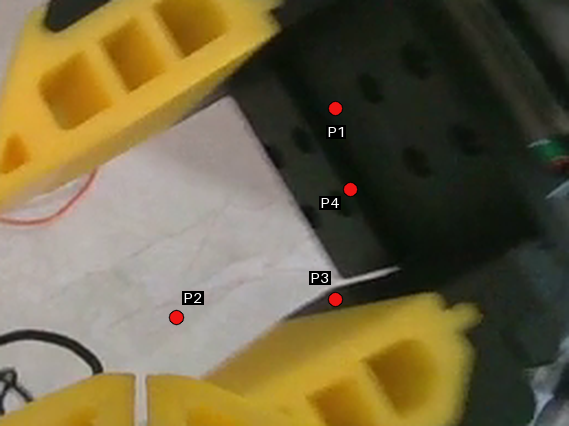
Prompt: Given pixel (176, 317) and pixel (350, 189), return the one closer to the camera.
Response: pixel (350, 189)

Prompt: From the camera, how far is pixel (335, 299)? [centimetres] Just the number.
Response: 18.5

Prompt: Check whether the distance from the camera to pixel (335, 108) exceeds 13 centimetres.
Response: yep

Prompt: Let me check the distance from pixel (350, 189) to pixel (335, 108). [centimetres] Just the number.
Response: 1.8

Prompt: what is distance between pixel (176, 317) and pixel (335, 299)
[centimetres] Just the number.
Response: 21.3

